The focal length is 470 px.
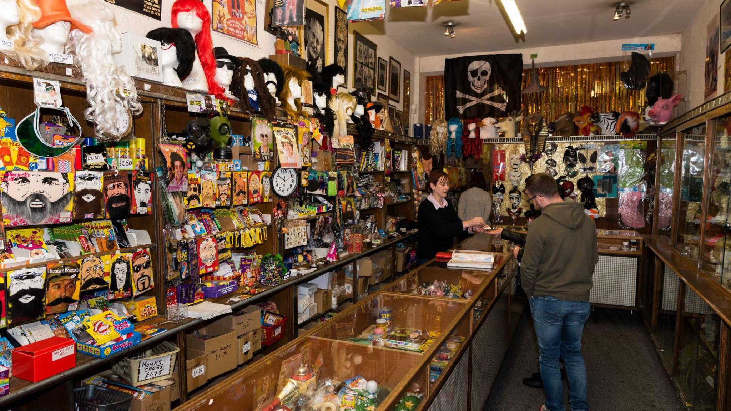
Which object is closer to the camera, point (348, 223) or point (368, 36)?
point (348, 223)

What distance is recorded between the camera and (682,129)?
458 cm

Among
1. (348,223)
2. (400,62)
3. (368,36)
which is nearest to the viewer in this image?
(348,223)

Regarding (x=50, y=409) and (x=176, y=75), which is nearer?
(x=50, y=409)

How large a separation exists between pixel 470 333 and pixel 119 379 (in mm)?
1994

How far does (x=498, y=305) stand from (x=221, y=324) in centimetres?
213

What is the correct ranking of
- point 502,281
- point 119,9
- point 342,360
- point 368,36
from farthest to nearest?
1. point 368,36
2. point 502,281
3. point 119,9
4. point 342,360

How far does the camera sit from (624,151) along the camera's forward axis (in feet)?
20.7

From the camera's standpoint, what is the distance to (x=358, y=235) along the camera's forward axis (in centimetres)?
477

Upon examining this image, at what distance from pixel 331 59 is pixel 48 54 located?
3236 mm

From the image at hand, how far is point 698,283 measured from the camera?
3154mm

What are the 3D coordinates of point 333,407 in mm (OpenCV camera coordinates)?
(-128, 818, 1923)

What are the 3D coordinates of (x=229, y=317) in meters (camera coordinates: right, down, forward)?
(-0.90, 0.75, 3.16)

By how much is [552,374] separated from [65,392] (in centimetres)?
290

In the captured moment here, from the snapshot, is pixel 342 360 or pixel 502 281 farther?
pixel 502 281

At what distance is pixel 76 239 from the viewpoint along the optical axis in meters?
2.45

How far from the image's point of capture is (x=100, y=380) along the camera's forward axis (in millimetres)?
2527

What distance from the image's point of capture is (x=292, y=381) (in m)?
2.01

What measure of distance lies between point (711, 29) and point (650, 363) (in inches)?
131

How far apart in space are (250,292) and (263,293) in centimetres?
9

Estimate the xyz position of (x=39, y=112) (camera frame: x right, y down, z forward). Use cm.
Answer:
(-144, -41, 209)

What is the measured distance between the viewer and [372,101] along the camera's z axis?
6.10 meters

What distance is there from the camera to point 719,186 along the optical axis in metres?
3.27
